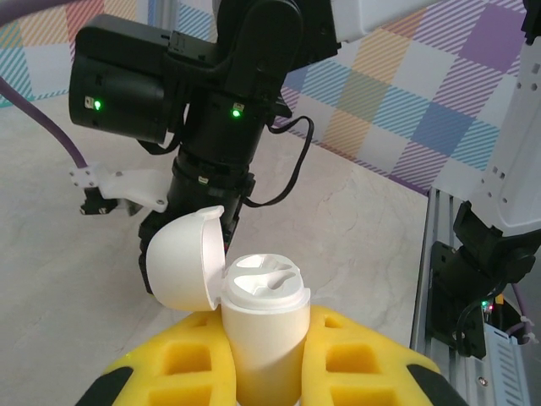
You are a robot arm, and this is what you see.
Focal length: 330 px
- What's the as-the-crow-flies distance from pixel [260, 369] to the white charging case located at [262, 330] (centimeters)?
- about 1.0 centimeters
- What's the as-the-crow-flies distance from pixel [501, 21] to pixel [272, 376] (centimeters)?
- about 72.0 centimeters
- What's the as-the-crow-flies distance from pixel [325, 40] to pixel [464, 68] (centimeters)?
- about 56.0 centimeters
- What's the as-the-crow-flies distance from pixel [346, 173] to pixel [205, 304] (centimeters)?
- about 63.2 centimeters
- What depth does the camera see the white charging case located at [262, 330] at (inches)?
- about 2.7 inches
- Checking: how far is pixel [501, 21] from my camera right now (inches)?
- about 22.0 inches
